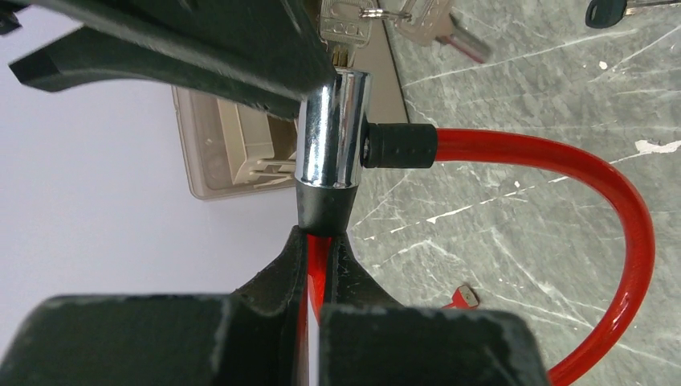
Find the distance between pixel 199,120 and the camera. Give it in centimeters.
67.8

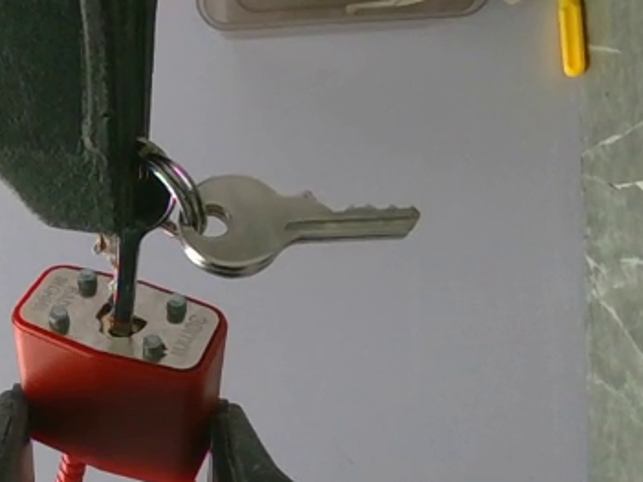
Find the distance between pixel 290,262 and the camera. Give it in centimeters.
70.4

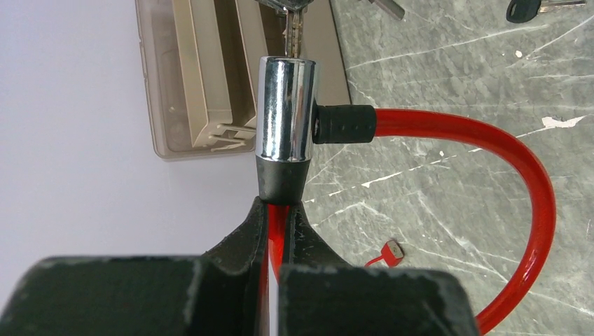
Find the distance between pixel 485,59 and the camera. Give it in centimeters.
35.0

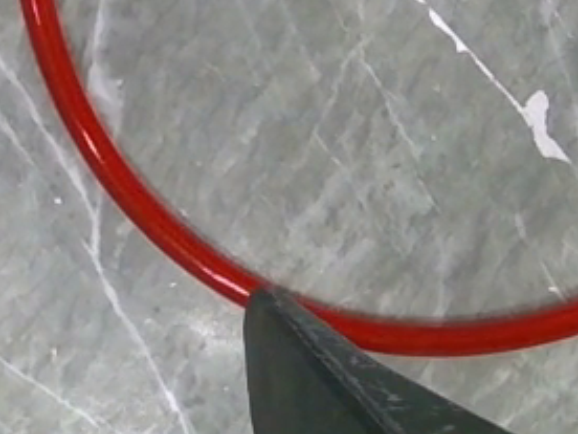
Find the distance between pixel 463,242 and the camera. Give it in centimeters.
39.7

